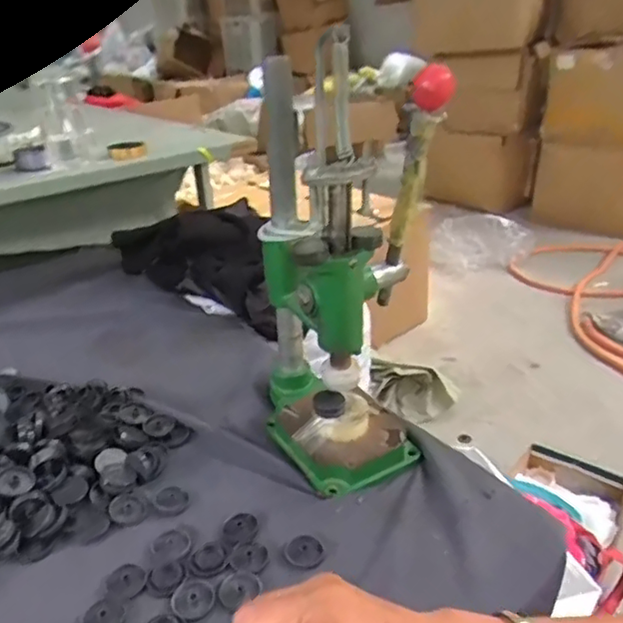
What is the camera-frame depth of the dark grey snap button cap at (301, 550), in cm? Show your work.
Edge pixels: (283, 552), (324, 552)
Actual span across the line of sight ≈ 3.5 cm
Apparent span = 324 - 283 = 41 px
Focal length ≈ 600 px
Depth = focal length * actual span / apparent span = 600 * 3.5 / 41 = 51.2 cm
